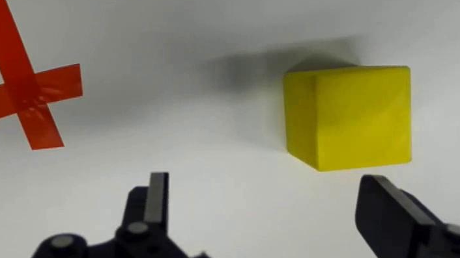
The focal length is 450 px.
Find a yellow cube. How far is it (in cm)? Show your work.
Position in the image: (347, 103)
Opposite edges: (285, 121), (410, 114)
Apparent span = sqrt((410 - 285)^2 + (121 - 114)^2) = 125 px
True span: about 6.5 cm
Distance = focal length * true span / apparent span = 450 * 6.5 / 125 = 23.4 cm
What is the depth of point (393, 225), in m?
0.141
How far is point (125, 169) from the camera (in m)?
0.269
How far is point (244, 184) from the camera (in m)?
0.276
